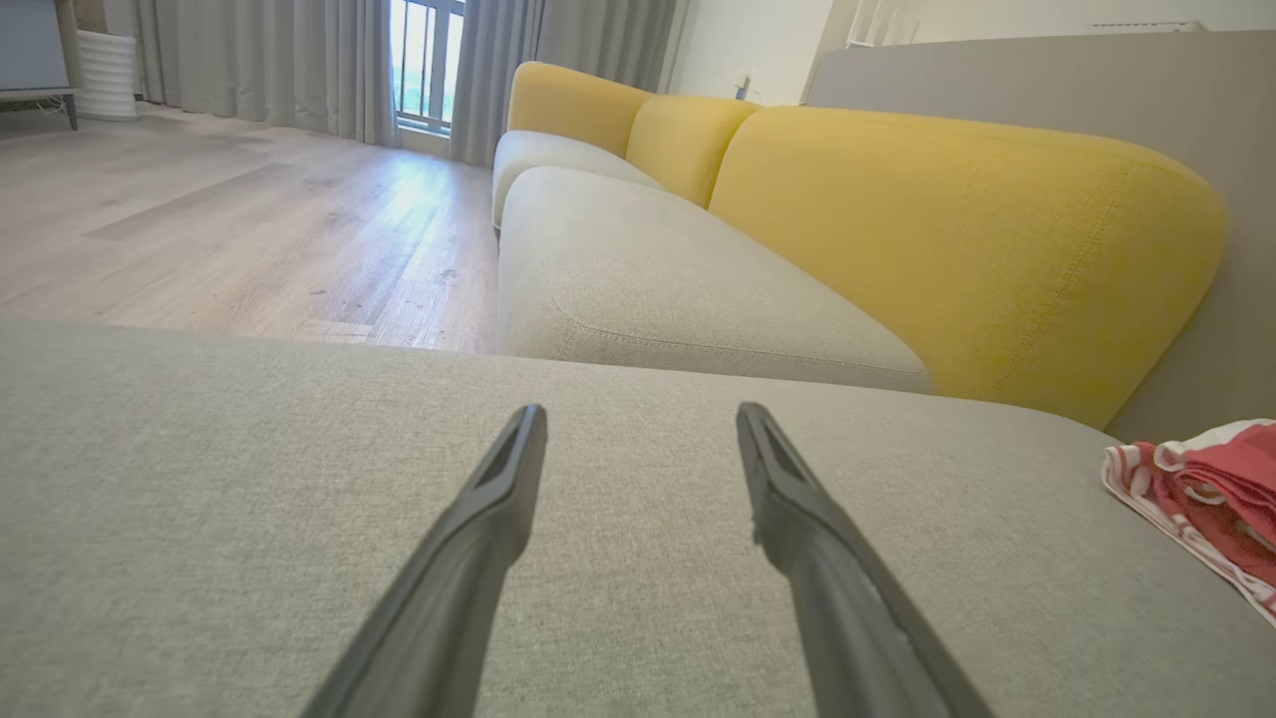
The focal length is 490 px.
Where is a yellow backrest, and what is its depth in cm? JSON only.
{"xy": [1017, 240], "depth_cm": 62.8}
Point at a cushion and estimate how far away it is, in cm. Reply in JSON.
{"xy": [640, 287], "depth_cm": 57.8}
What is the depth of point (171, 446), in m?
0.184
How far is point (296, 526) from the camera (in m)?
0.164
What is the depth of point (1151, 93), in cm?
72.4
